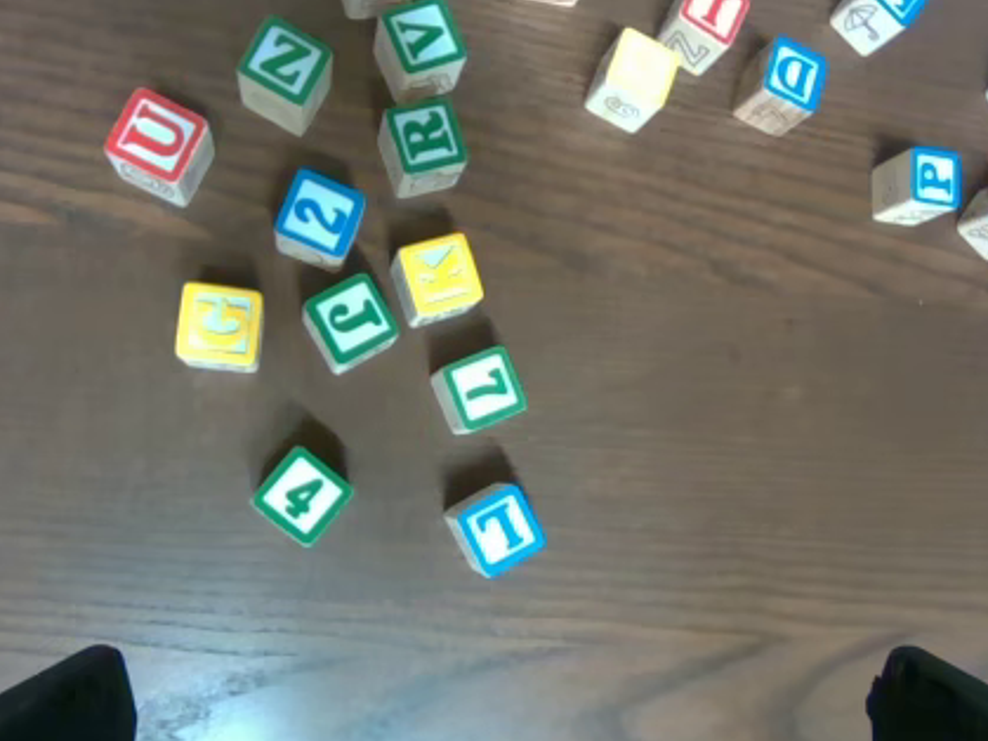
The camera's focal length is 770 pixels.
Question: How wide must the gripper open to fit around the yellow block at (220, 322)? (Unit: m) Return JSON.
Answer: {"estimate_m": 0.030}

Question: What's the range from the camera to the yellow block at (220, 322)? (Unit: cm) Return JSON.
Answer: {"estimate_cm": 30.2}

